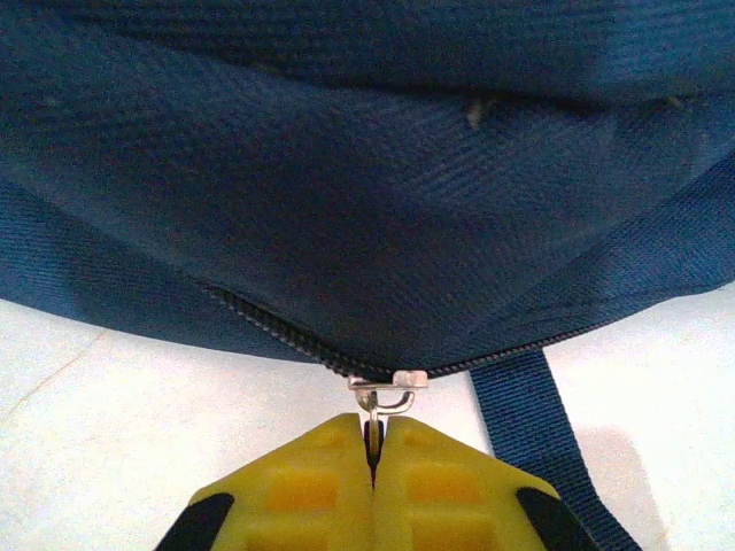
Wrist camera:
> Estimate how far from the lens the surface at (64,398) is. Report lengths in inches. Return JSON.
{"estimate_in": 4.2}
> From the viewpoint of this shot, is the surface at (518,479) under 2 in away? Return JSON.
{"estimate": false}
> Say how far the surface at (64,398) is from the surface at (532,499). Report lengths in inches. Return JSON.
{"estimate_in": 4.1}
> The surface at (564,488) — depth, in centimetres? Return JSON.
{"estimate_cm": 11.4}
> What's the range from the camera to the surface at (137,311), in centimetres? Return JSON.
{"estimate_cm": 10.7}
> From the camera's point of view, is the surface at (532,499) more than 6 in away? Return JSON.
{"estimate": false}
